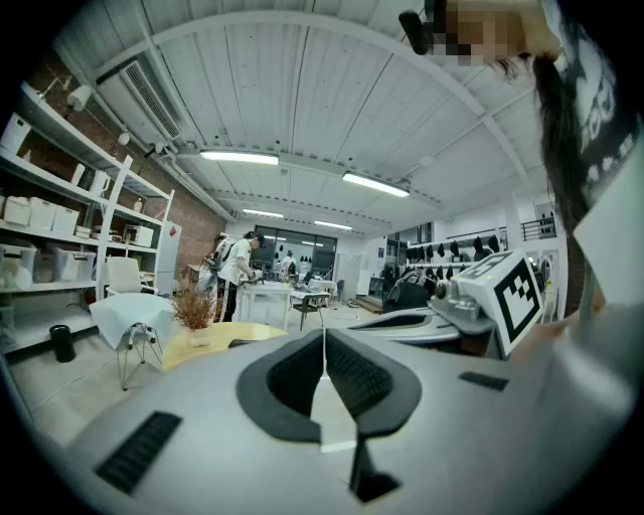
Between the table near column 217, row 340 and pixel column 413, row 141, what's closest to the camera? table near column 217, row 340
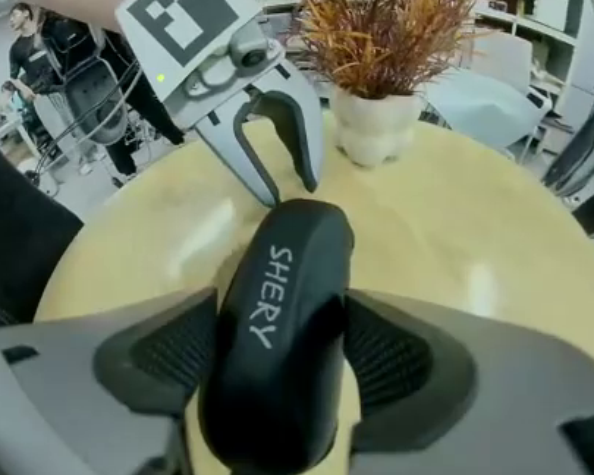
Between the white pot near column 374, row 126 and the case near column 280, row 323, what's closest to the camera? case
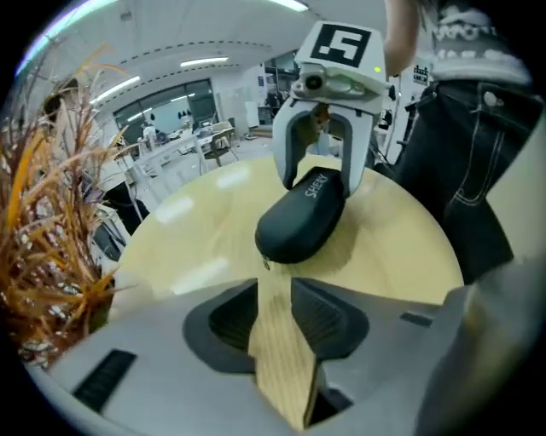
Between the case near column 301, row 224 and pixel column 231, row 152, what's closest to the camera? case near column 301, row 224
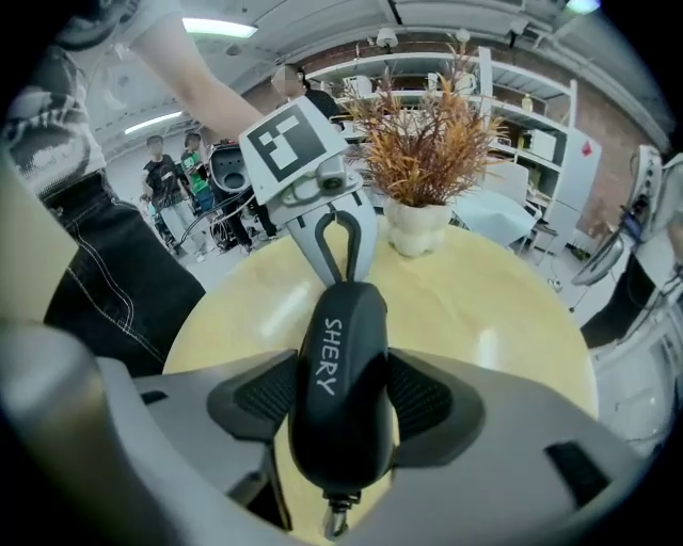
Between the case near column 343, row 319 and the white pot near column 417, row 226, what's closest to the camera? case
